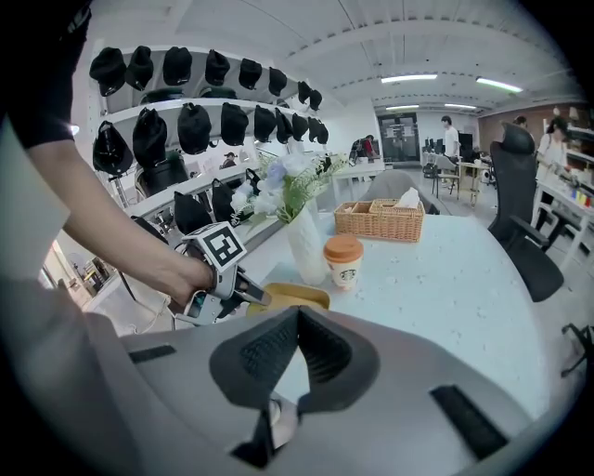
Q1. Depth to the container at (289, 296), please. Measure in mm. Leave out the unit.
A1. 329

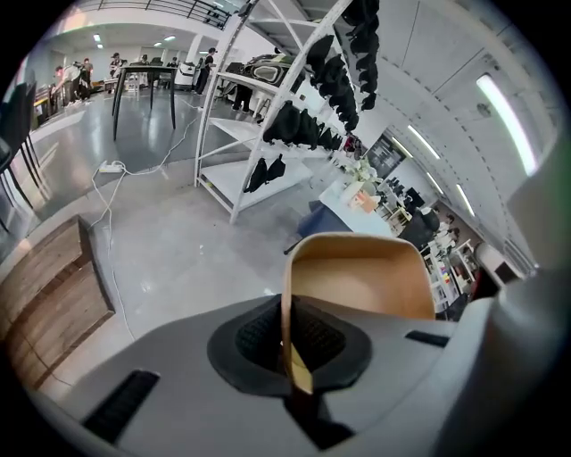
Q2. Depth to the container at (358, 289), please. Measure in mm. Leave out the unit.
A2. 156

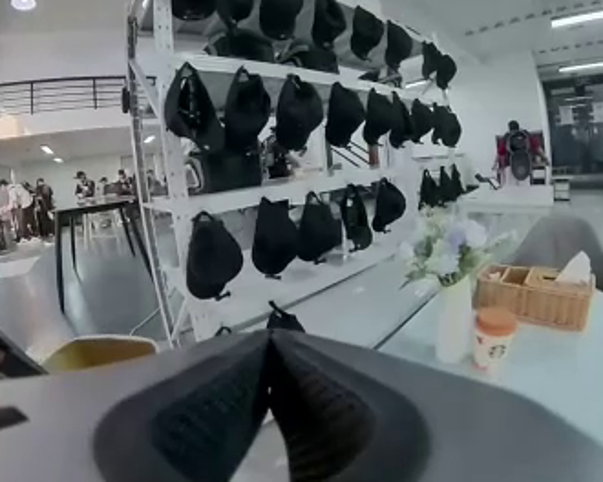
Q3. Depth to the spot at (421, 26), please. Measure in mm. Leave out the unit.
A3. 2672

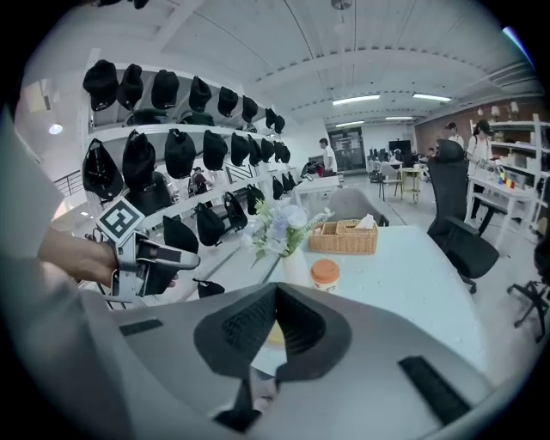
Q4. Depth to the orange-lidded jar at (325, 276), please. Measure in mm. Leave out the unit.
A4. 323

